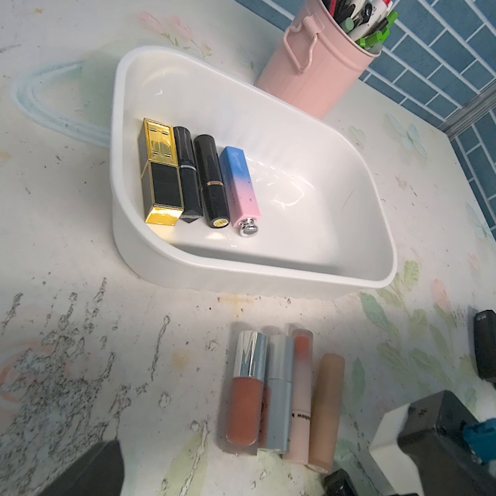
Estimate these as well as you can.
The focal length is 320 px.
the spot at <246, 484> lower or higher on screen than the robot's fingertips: Lower
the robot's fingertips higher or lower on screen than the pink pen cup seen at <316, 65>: Lower
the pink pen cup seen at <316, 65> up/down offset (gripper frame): Up by 10.9 cm
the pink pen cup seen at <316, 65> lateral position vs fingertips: Right by 4.8 cm
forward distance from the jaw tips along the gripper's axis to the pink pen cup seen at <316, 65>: 31.7 cm
